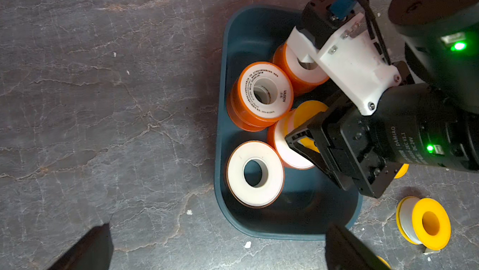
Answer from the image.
**Question:** What is the depth value of the orange-sided roll seen at (305, 78) in centimetres? Digits only.
**Answer:** 29.5

**Question:** For the orange-sided roll seen at (305, 78), what's the left/right correction for the gripper in centimetres?
**Answer:** right: 11.0

